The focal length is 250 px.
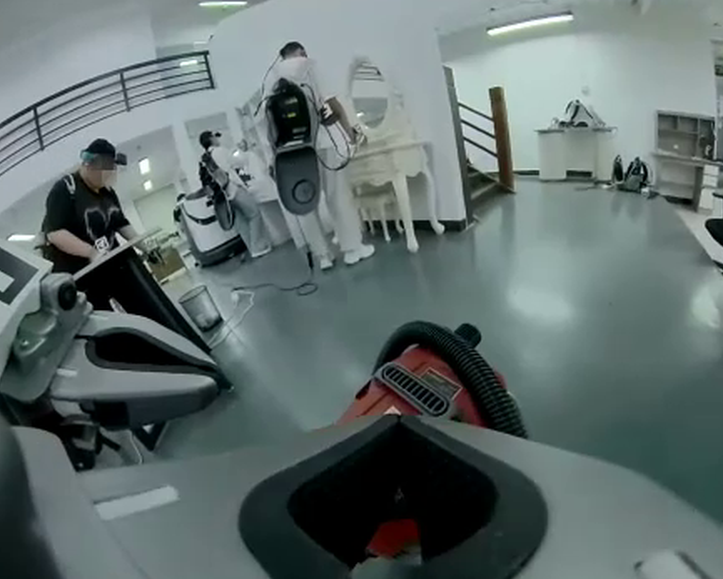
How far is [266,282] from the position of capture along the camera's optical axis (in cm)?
224.8

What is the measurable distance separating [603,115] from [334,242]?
403.0cm

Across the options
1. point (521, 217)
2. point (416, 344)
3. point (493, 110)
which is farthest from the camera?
point (493, 110)

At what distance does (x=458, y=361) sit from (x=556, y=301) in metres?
1.01

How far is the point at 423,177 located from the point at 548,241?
1.06m

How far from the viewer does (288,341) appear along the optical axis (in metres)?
1.35

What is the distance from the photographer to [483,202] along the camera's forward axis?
2.55 metres

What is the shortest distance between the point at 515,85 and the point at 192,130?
5.33 m

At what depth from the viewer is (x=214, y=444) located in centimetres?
86.8

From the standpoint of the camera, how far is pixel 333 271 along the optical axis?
79.26 inches

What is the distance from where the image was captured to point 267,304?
6.045ft

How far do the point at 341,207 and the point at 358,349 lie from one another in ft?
4.08

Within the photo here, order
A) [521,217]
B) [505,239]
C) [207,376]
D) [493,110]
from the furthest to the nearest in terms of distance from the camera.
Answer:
[493,110] > [521,217] > [505,239] > [207,376]

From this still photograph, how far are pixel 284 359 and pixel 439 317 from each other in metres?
0.78

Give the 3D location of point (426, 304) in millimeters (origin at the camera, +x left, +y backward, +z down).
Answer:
(-329, -1249, 77)

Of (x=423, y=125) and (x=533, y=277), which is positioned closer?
(x=533, y=277)

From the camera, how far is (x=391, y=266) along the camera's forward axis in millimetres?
1765

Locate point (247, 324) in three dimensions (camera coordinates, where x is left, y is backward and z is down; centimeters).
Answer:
(76.8, -166.3, 23.3)

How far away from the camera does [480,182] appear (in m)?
2.84

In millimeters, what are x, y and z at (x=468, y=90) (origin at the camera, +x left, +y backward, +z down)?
(-1645, -3277, -3306)

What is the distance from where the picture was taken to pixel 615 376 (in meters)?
0.55

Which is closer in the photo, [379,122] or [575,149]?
[379,122]

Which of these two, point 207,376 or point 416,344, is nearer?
point 207,376
